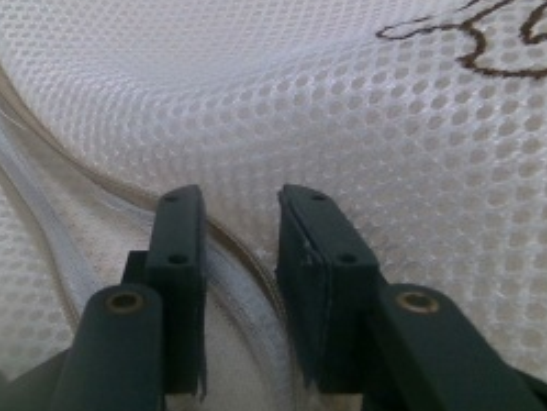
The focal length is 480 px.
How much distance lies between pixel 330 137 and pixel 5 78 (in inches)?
4.21

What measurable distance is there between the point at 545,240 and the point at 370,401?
0.120 feet

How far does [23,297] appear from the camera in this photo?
0.089 meters

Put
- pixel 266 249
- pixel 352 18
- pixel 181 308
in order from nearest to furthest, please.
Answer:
pixel 181 308
pixel 266 249
pixel 352 18

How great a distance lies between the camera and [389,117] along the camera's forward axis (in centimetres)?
10.8

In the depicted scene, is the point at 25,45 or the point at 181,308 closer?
the point at 181,308

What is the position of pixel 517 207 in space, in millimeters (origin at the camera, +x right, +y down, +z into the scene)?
(42, 0, 91)

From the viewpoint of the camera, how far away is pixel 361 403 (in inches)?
3.19

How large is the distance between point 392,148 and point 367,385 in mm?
44

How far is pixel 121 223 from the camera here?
10.0cm

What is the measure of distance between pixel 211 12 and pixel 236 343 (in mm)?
112

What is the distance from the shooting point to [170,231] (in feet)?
0.258

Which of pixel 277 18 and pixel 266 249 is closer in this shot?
pixel 266 249

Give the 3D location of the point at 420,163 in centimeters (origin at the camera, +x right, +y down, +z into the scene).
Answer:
(2.7, -0.8, 9.5)

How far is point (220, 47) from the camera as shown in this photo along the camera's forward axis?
0.139 metres

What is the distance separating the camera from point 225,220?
9.7 centimetres

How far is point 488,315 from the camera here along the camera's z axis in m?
0.083

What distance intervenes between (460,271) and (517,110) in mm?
38

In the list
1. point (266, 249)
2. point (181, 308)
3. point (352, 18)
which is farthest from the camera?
point (352, 18)

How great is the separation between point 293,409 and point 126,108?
72mm

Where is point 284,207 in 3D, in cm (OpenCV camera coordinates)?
(0.2, 0.0, 8.7)

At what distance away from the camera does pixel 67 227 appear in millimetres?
99
